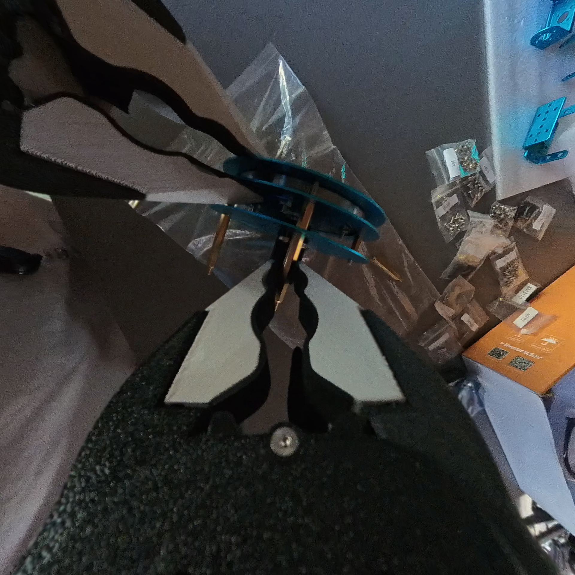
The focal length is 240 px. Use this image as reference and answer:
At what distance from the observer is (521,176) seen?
0.923ft

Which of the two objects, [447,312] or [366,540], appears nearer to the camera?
[366,540]

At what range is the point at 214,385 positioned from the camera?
0.067 metres

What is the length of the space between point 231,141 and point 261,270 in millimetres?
68

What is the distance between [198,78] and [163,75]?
14 mm

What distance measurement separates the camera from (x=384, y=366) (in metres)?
0.072

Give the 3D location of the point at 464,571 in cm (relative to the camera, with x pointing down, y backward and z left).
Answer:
(4.3, -3.6, -2.7)

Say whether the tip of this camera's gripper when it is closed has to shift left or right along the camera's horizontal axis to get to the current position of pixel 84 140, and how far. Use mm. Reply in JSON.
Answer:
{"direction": "left", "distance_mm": 79}

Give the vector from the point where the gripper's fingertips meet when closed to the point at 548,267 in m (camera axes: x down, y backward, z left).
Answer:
(-0.012, -0.173, -0.352)

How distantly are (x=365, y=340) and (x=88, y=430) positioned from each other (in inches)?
9.11

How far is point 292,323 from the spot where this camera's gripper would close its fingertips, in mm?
122

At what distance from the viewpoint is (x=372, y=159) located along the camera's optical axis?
0.245 meters

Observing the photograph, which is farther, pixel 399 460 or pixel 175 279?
pixel 175 279

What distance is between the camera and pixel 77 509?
45 millimetres

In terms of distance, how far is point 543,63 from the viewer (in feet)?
0.845

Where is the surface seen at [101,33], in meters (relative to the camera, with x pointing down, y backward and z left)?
(-0.092, -0.087, 0.068)

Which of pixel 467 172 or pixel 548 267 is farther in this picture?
pixel 548 267

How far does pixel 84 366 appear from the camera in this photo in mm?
206

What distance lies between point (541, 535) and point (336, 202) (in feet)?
10.742

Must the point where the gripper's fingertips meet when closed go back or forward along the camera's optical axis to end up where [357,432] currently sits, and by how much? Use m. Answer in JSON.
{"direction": "back", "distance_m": 0.096}

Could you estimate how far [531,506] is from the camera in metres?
1.716

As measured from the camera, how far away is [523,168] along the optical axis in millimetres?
280

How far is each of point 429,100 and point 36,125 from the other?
31.1 cm

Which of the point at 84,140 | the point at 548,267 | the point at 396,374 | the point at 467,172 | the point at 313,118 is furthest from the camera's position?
the point at 548,267

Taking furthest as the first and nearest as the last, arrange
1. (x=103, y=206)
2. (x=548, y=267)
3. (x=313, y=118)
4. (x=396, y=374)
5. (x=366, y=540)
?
1. (x=548, y=267)
2. (x=313, y=118)
3. (x=103, y=206)
4. (x=396, y=374)
5. (x=366, y=540)

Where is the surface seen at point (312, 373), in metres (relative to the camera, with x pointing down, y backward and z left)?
(0.025, -0.071, -0.007)

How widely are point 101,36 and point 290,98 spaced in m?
0.166
